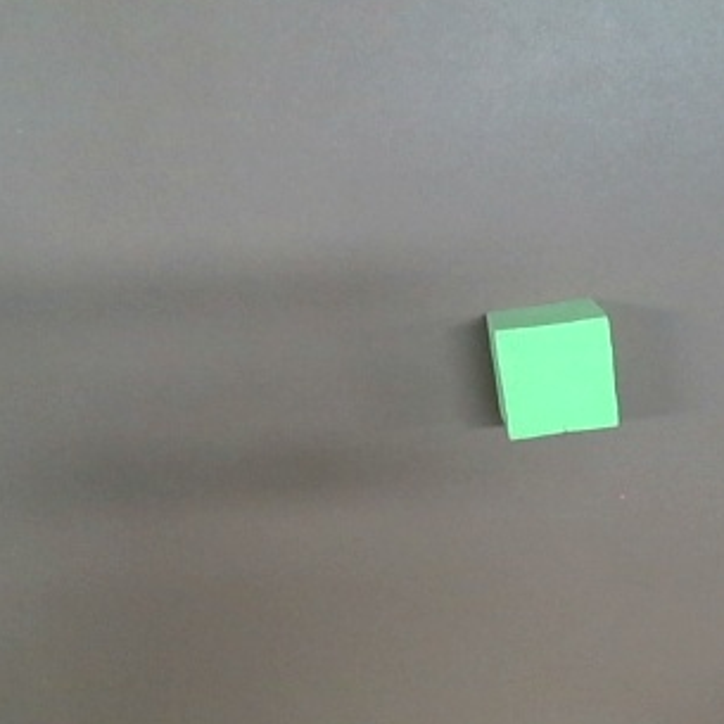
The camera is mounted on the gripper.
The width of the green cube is 6.2cm.
